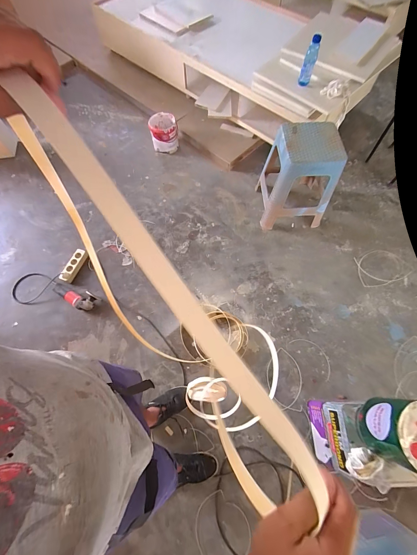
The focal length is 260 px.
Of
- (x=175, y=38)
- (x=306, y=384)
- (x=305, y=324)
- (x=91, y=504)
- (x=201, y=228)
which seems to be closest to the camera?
(x=91, y=504)

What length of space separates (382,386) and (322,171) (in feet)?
3.57

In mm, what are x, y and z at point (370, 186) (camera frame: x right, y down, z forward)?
(1162, -651, 1827)

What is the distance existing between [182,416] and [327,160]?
4.505 ft

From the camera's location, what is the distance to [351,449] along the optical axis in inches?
32.33

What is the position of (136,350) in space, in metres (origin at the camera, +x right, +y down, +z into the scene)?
(-0.349, 0.352, 1.235)

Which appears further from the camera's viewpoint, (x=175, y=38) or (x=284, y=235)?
(x=175, y=38)

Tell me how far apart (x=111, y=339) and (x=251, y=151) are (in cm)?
162.5

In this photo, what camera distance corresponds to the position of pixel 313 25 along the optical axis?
1.72 metres

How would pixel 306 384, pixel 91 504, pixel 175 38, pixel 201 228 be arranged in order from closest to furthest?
pixel 91 504 < pixel 306 384 < pixel 201 228 < pixel 175 38

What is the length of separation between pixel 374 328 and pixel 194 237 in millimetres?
1112

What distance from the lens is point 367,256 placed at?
1.56m

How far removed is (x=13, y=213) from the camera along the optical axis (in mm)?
1650

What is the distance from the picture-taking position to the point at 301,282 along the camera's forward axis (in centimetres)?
143.8

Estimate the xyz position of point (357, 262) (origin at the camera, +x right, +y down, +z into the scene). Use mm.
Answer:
(898, -91, 1538)

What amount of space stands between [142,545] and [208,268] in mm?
1249

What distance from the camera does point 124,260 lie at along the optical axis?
1.47 meters

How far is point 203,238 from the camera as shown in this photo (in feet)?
5.11

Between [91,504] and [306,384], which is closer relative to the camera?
[91,504]

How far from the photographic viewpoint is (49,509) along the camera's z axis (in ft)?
0.70

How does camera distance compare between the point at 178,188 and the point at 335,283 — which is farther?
the point at 178,188

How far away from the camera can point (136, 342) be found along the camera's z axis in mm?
1239

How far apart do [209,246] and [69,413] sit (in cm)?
133.3
